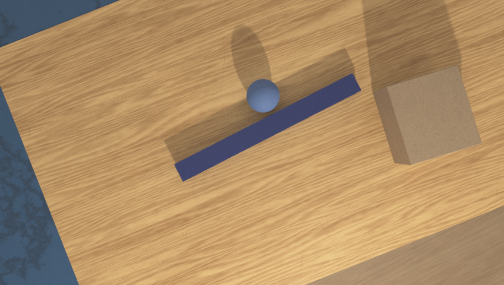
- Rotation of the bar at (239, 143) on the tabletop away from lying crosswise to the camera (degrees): 27 degrees
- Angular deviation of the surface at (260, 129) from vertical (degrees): 90 degrees
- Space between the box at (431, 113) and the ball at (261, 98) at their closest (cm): 12.6 cm
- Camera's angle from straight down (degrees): 0 degrees
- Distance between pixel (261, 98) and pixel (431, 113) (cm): 20.4 cm
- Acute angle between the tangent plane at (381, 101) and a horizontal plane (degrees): 90 degrees
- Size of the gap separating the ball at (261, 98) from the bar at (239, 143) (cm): 0.5 cm
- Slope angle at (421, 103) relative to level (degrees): 0 degrees
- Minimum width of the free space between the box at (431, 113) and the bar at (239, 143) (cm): 2.0 cm
